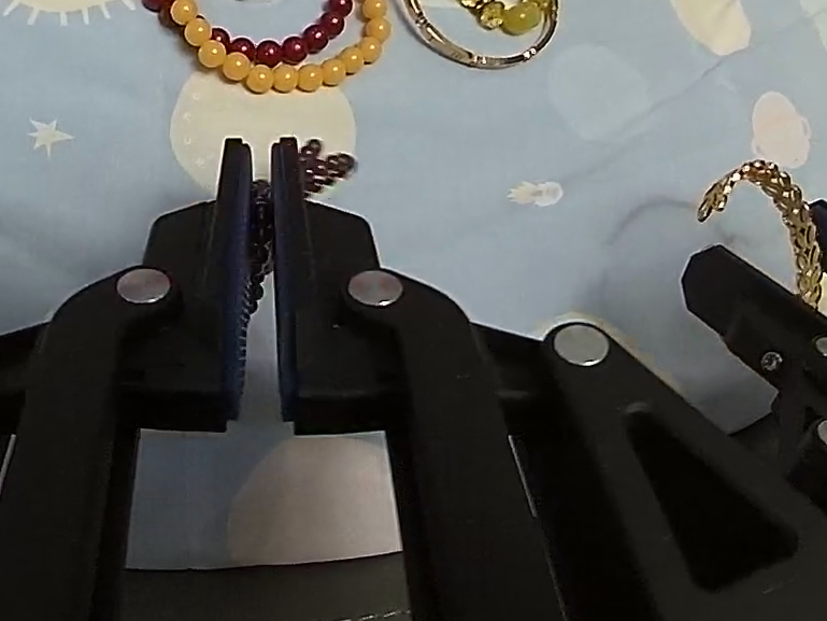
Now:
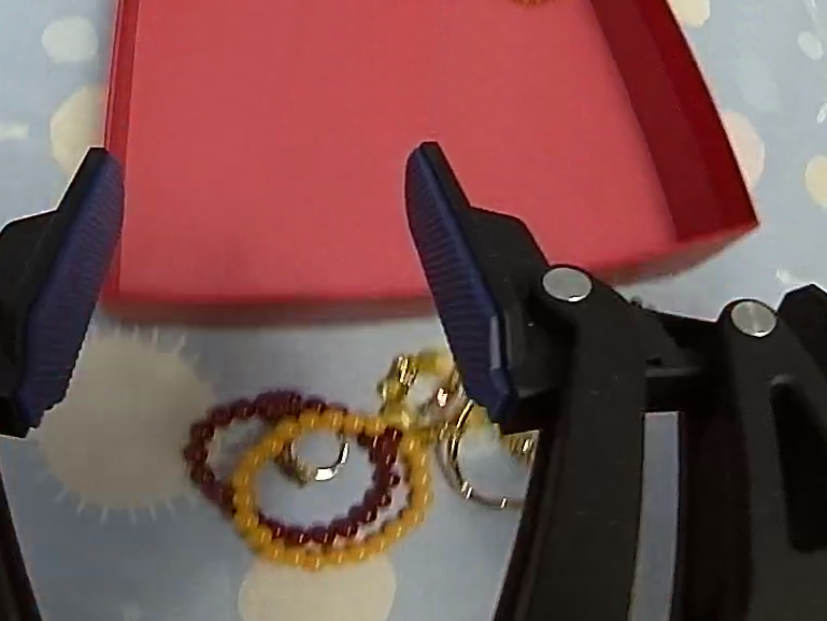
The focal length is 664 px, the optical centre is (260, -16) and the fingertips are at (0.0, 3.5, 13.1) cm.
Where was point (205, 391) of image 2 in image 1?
out of view
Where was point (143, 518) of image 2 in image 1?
[74, 22]
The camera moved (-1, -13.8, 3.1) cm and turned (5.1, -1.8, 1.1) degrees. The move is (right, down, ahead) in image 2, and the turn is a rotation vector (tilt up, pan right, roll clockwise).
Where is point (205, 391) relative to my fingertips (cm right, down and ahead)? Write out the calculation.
In image 1: out of view, so can't triangulate
Depth ≈ 18.7 cm
Right of the camera ≈ -1.8 cm
Down from the camera ≈ 13.3 cm
Offset = (right, down, depth) - fingertips = (-1.8, 13.3, 18.7) - (0.0, 3.5, 13.1) = (-1.8, 9.8, 5.6) cm
Between the fingers? no
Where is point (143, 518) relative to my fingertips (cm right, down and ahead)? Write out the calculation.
In image 1: (74, 22)
Lens distortion: too large to triangulate
Depth ≈ 15.4 cm
Right of the camera ≈ -3.6 cm
Down from the camera ≈ 16.5 cm
Offset = (right, down, depth) - fingertips = (-3.6, 16.5, 15.4) - (0.0, 3.5, 13.1) = (-3.6, 13.0, 2.3) cm
Between the fingers? no
